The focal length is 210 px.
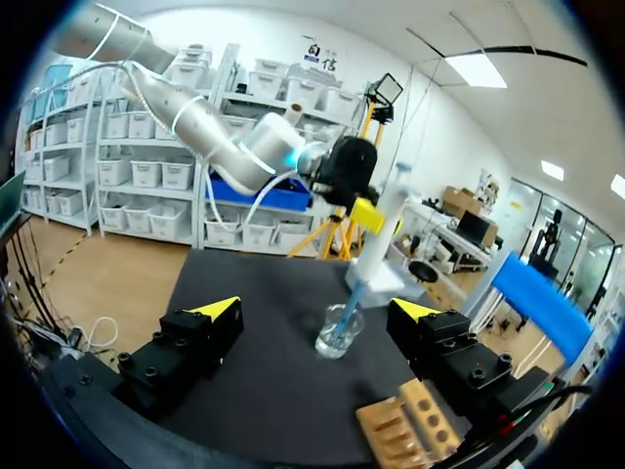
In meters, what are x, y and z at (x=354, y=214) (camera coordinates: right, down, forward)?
(0.044, -0.017, 0.233)

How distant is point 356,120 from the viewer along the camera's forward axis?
158.4cm

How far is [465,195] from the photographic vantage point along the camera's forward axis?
2.61m

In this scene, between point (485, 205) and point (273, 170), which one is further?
point (485, 205)

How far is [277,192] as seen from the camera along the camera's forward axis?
1575mm

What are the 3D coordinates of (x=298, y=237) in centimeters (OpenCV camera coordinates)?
(-17.4, 8.4, 196.0)

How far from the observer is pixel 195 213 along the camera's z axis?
1.50 metres

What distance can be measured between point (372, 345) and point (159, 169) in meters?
1.90

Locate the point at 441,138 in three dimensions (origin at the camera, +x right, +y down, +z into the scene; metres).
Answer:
(1.869, -1.354, 2.449)

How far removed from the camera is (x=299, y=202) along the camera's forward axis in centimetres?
166.6

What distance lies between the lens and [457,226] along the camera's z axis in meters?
1.88

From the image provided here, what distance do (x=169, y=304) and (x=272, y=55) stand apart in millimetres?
2260

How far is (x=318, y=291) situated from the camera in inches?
18.93

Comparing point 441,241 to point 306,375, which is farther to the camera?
point 441,241

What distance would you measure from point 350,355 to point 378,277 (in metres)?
0.21

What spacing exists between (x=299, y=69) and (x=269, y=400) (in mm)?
2362

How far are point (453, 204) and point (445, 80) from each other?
1.88 m

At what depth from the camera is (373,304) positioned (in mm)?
463

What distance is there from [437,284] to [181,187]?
117.76 inches

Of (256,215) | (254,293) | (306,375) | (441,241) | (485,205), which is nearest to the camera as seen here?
(306,375)

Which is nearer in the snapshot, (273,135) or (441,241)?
(273,135)

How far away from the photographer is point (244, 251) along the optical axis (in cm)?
181.0

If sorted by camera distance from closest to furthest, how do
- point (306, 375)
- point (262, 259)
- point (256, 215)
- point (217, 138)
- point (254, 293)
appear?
point (306, 375) < point (217, 138) < point (254, 293) < point (262, 259) < point (256, 215)
